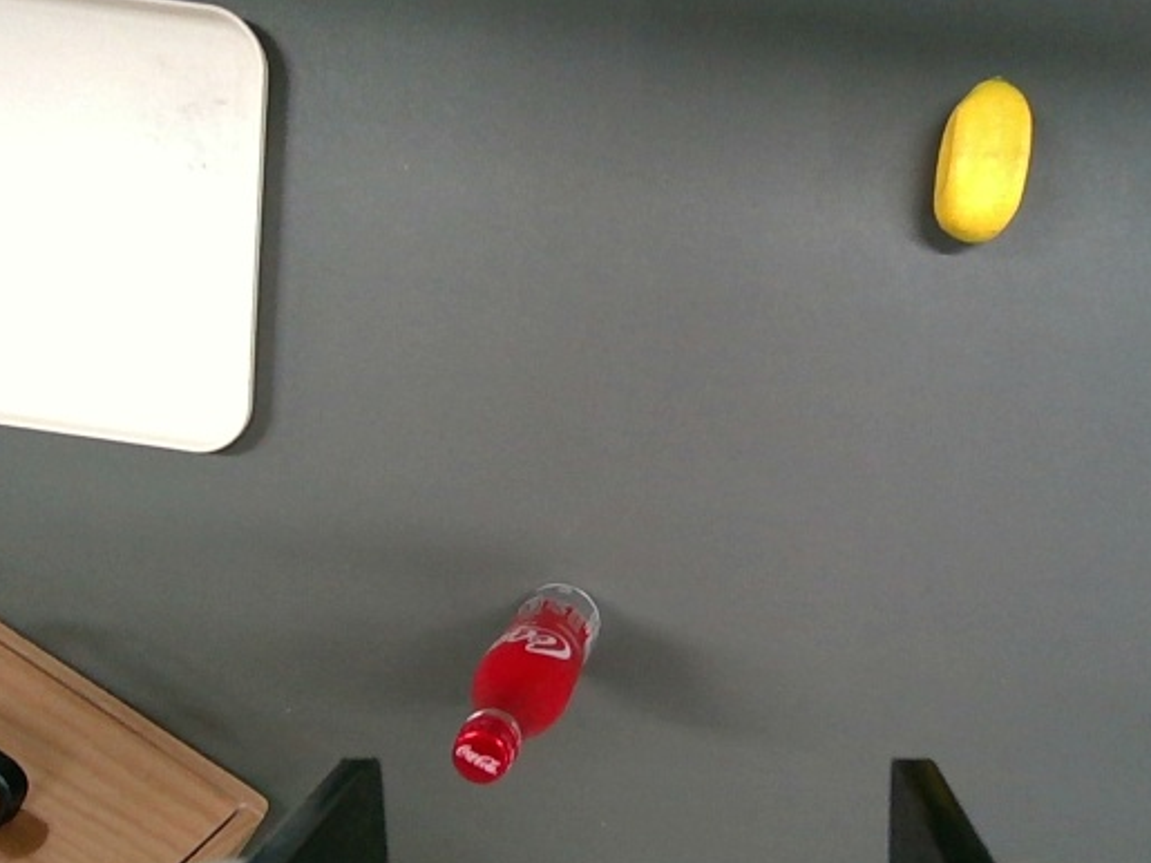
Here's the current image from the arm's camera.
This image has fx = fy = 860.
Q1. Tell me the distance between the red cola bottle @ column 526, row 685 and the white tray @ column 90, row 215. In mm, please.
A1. The distance is about 413mm.

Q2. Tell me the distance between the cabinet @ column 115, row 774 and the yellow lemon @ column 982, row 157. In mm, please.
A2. The distance is about 640mm.

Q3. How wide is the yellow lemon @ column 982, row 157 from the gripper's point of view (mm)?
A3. Roughly 51mm.

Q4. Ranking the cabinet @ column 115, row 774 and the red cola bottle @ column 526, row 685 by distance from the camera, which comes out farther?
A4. The cabinet is farther.

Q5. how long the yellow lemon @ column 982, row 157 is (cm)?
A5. Approximately 9.1cm.

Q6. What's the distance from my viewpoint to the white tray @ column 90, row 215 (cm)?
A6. About 53.8cm.

